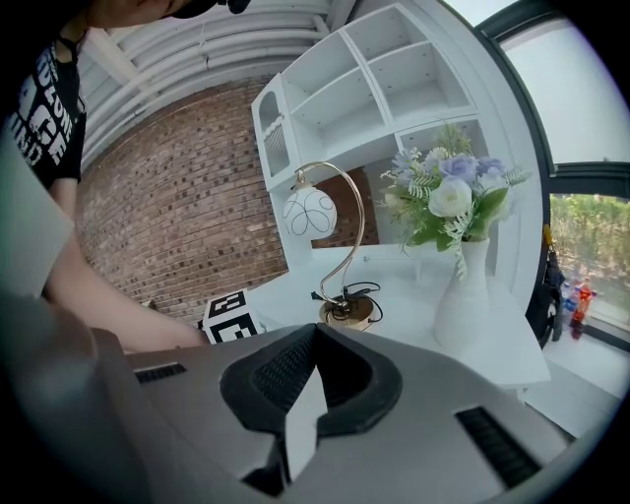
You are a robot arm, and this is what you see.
[INFO] the spot at [286, 310] vs the spot at [336, 245] closest: The spot at [286, 310]
[INFO] camera distance the spot at [273, 263] minus the spot at [446, 307]: 38.0 in
[INFO] deeper of the spot at [274, 161] and the spot at [319, 243]: The spot at [319, 243]
[INFO] depth reading for the spot at [236, 130]: 36.9 in
[INFO] the spot at [446, 307] ↔ the spot at [319, 243] distance: 41.0 in
[INFO] point-to-point distance the spot at [286, 310]–the spot at [336, 245]: 32.9 in
